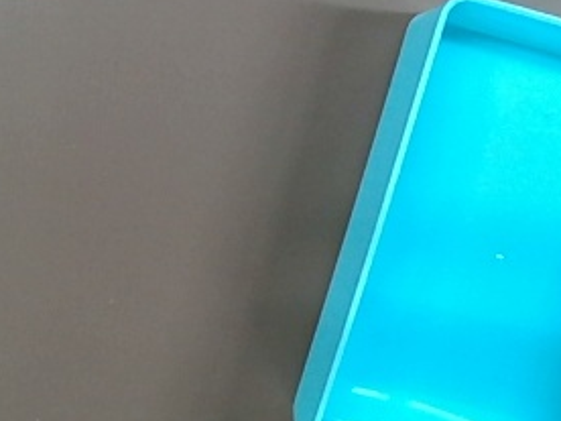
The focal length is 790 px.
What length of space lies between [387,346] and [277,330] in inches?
3.18

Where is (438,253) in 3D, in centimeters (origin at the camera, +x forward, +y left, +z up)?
(56.8, -11.1, -3.0)

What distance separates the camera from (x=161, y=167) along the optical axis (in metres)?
0.536

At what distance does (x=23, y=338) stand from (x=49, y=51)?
0.204 meters

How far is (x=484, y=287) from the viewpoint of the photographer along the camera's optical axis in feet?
1.893

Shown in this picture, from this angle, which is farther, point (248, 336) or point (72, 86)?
point (248, 336)

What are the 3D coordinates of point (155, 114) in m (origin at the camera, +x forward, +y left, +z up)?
(0.527, 0.085, 0.065)

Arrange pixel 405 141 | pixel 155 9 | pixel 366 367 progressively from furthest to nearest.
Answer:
1. pixel 366 367
2. pixel 155 9
3. pixel 405 141

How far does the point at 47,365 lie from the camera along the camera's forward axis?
56.1 centimetres

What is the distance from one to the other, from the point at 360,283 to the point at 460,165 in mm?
139

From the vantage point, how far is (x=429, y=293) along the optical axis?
22.61 inches

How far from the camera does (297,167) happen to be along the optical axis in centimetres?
54.6

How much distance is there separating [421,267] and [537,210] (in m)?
0.090

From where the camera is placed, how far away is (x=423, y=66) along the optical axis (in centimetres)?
44.1

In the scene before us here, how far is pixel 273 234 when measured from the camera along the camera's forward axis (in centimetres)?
55.5

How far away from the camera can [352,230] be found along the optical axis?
1.748 ft

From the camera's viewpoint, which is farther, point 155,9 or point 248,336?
point 248,336

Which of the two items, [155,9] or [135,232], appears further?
[135,232]

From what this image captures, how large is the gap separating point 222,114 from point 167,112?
0.122 feet

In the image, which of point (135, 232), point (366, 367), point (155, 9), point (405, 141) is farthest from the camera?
point (366, 367)

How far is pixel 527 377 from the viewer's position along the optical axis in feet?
1.956

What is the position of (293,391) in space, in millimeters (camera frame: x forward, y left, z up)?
(584, -9, -132)

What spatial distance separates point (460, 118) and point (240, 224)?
6.59 inches
